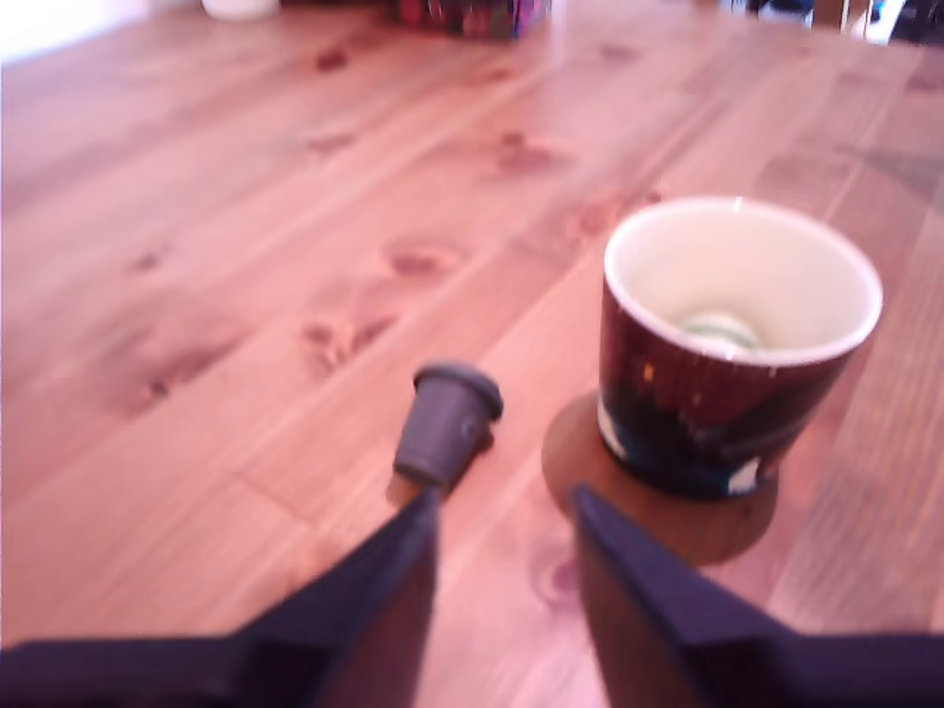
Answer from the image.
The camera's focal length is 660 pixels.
est. length of the cup at (730,356): 4.1 in
measured distance the tabletop at (221,294) to the pale capsule at (719,328): 9.0 in
more remote of the pale capsule at (719,328) and the cup at (730,356): the pale capsule
